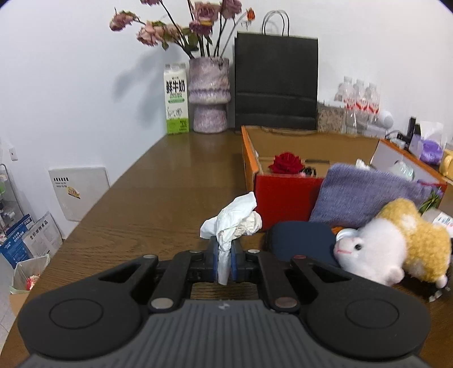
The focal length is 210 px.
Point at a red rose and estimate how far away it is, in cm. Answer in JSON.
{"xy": [286, 162], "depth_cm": 34.2}
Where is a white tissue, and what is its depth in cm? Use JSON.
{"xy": [238, 219], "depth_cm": 14.6}
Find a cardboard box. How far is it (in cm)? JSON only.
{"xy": [283, 197], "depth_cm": 20.6}
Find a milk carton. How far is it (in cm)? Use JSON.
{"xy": [175, 77], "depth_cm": 57.9}
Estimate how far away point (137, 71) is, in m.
0.651
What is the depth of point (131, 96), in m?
0.698
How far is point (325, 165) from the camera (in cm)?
41.1
